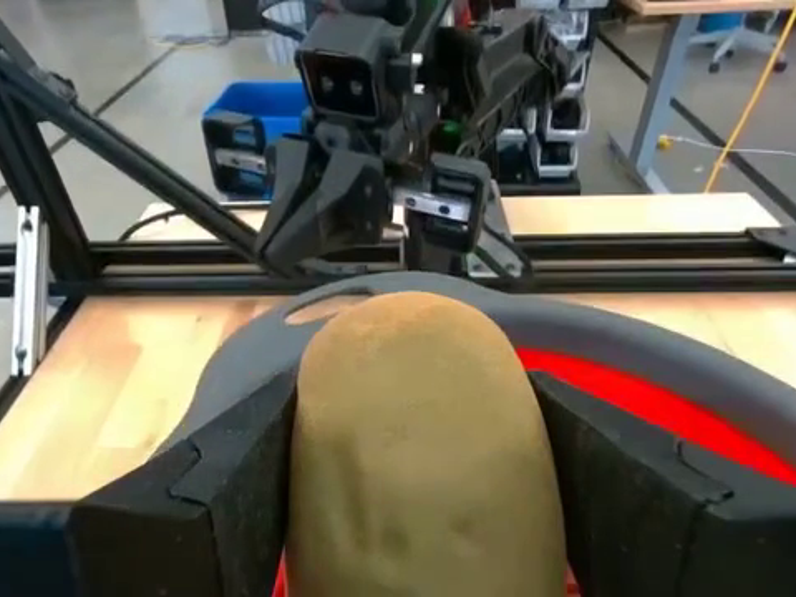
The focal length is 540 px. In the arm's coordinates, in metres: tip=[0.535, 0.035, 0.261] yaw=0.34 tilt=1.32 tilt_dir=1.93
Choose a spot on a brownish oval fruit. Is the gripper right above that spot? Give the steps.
Brownish oval fruit: at (417, 435)
Going straight down, the gripper lands at: (410, 394)
Gap right in the picture ≈ 0.000 m
Gap up in the picture ≈ -0.022 m
Picture right, in the arm's axes = (cos(yaw), sin(yaw)) = (cos(0.34), sin(0.34)) = (0.943, 0.333)
Picture up, in the arm's axes = (-sin(yaw), cos(yaw)) = (-0.333, 0.943)
Move = gap right · picture right + gap up · picture up = 0.000 · (0.943, 0.333) + (-0.022) · (-0.333, 0.943) = (0.007, -0.021) m
Goal = tip + move = (0.535, 0.035) + (0.007, -0.021) = (0.542, 0.014) m
Length of the move = √(0.007² + (-0.021)²) = 0.022 m
Lined up (within 0.02 m)? 0.022 ≥ 0.02, so no
